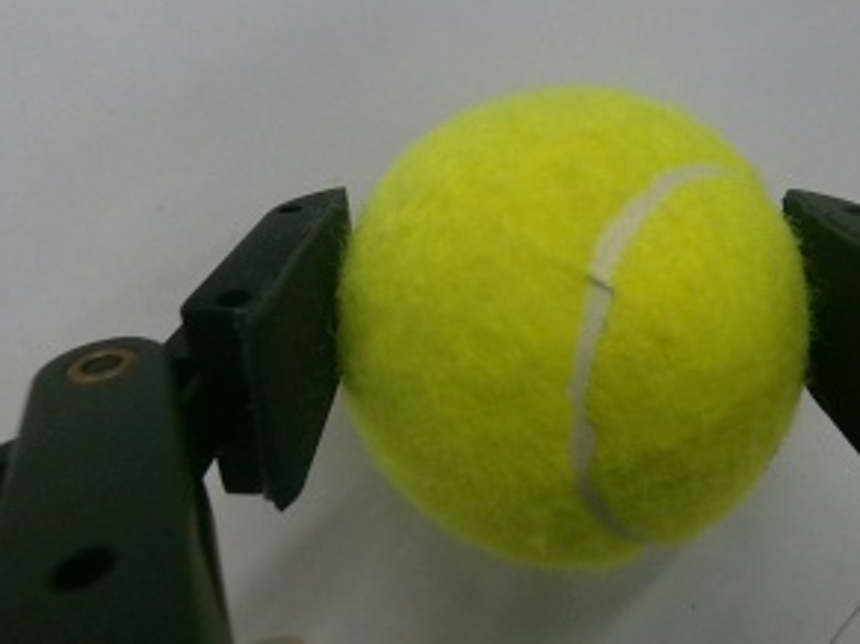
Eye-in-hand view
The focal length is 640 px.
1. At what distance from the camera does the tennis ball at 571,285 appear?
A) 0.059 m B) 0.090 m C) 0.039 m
A
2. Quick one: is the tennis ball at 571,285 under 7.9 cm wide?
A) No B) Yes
B
